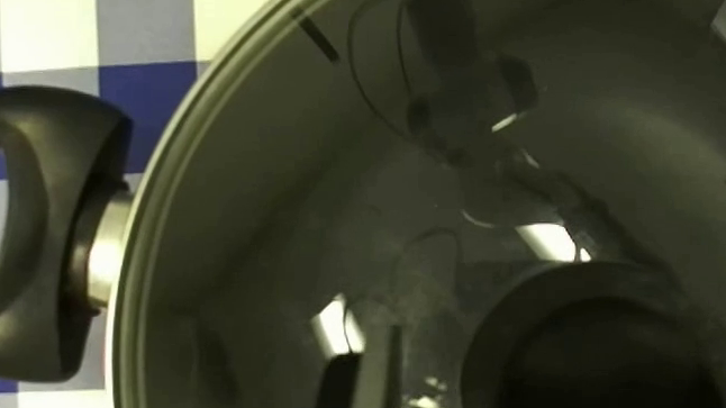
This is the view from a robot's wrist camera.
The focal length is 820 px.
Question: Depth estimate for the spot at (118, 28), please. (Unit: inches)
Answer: 13.8 in.

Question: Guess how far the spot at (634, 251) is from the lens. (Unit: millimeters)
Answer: 284 mm.

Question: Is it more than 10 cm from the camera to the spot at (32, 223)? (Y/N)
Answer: Y.

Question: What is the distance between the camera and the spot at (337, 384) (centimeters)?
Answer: 13.3 cm.

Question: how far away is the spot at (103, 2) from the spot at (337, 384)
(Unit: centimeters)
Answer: 26.6 cm.

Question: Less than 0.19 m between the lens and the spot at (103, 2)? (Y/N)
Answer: N.

